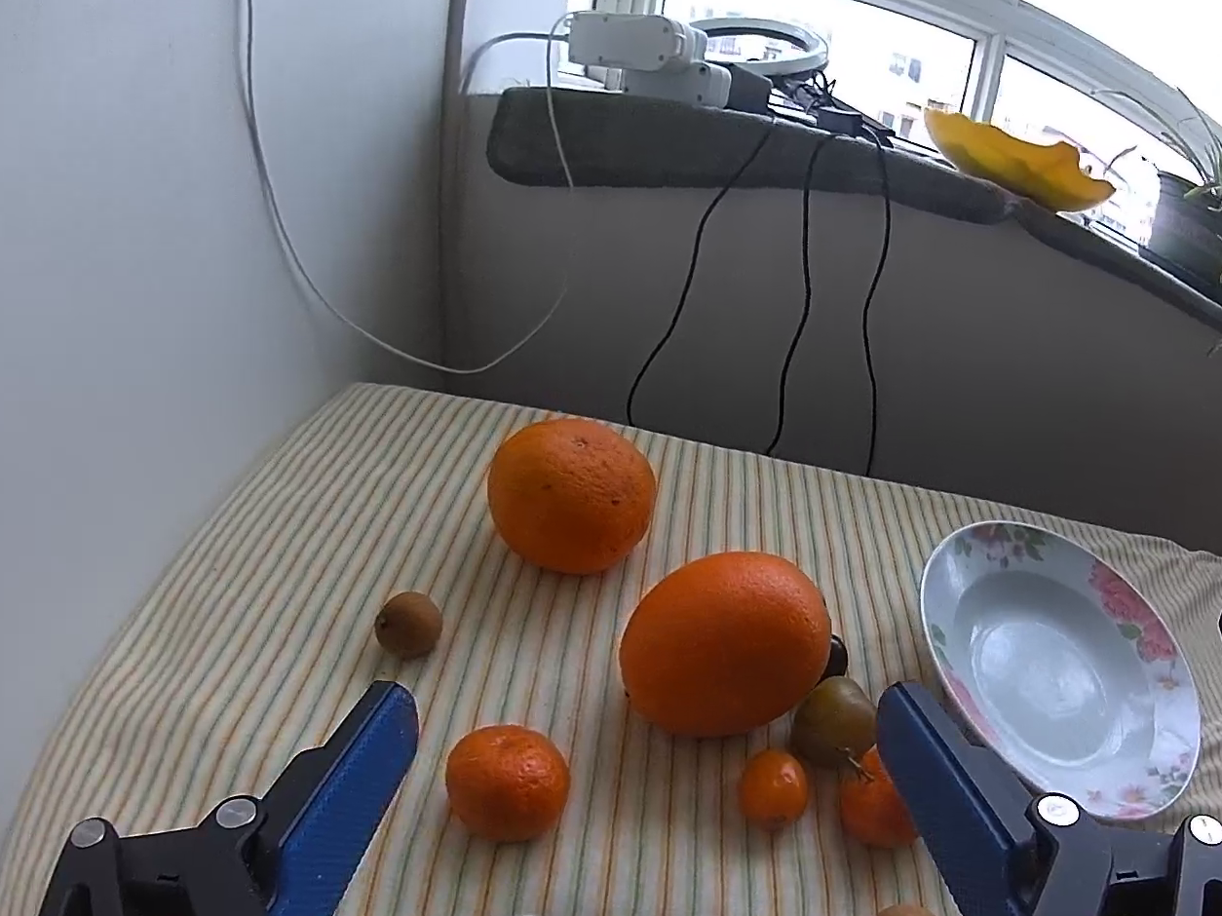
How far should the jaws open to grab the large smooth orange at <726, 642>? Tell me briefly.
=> That'd be about 7.3 cm.
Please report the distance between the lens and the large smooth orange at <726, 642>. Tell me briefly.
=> 18.8 cm or so.
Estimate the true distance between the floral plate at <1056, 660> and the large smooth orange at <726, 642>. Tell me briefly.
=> About 20.0 cm, straight-line.
